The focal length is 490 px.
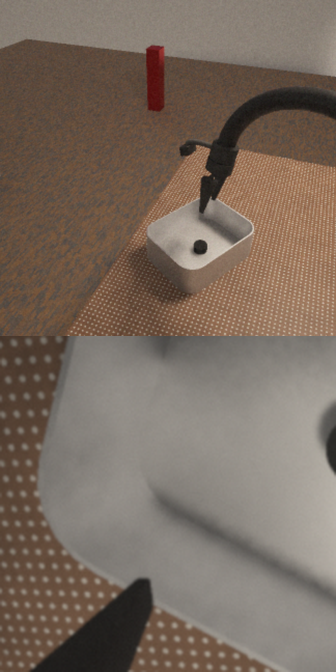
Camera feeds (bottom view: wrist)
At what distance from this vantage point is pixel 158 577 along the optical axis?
26.9 centimetres

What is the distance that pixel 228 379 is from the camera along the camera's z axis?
0.940 ft

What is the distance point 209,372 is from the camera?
291 millimetres

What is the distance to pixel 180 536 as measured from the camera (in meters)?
0.308

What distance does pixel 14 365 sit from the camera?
1.168 ft

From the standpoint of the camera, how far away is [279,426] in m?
0.280

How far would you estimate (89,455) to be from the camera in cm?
28.5

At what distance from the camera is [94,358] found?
9.68 inches

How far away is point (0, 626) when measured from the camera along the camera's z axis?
0.442 metres
